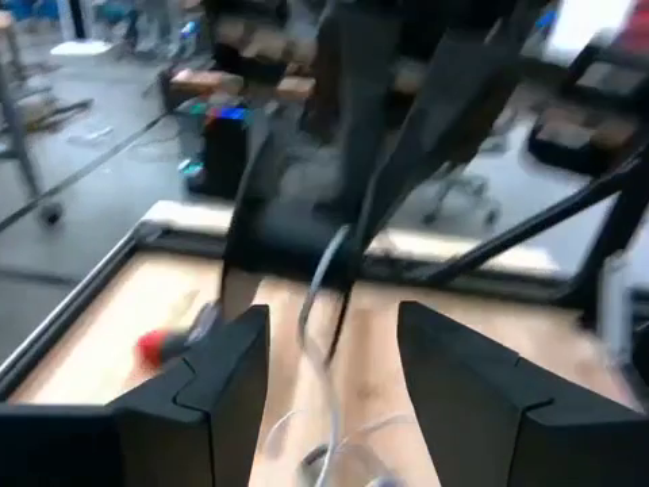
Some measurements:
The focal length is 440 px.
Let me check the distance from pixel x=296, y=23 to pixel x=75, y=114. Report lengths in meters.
About 4.622 m.
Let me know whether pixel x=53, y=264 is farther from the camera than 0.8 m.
Yep.
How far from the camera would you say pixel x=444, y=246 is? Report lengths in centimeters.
About 81.5 cm.
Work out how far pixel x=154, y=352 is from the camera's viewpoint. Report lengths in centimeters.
About 51.3 cm.
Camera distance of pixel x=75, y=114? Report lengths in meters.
About 3.985 m.
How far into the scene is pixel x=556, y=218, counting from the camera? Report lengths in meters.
About 0.640 m.
